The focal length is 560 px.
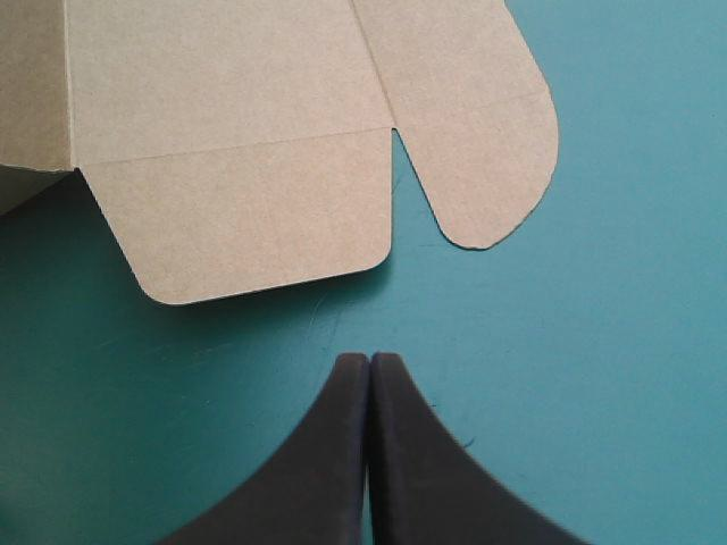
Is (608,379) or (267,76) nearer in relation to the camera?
(608,379)

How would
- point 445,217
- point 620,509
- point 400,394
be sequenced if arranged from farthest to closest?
1. point 445,217
2. point 620,509
3. point 400,394

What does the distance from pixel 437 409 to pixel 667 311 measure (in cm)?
12.8

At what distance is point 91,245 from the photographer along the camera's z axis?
0.32 meters

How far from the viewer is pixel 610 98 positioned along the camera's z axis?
347mm

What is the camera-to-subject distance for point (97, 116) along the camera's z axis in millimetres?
322

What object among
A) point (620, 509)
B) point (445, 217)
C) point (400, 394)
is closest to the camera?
point (400, 394)

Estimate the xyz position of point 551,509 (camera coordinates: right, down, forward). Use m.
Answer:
(0.085, 0.118, 0.254)

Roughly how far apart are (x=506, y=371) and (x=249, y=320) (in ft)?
0.44

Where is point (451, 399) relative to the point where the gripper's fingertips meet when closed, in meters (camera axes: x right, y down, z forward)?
(0.042, 0.043, 0.154)

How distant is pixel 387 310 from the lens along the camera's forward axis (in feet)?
0.98

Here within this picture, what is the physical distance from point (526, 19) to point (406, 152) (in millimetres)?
132

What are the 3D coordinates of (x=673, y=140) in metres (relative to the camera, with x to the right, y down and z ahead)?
(0.182, -0.062, 0.332)

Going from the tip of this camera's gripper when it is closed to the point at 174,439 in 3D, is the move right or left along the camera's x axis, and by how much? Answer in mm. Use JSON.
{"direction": "left", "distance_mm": 92}

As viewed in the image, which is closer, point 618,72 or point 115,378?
point 115,378

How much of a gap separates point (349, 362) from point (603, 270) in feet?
0.75

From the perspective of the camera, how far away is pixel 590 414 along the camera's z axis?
10.62 inches

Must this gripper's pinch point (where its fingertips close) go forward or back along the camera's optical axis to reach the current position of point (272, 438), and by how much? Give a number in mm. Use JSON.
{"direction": "forward", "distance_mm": 150}

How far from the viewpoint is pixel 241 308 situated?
30.2 cm

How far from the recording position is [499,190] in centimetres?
32.5

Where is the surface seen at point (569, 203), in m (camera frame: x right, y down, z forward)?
(0.117, -0.024, 0.318)

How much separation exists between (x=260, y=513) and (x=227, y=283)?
0.22 meters

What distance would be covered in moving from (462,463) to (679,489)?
0.23 metres

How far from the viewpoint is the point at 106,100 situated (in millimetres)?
328

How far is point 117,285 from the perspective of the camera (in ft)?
1.02

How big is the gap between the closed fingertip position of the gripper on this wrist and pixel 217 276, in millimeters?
174

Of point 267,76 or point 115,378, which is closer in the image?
point 115,378
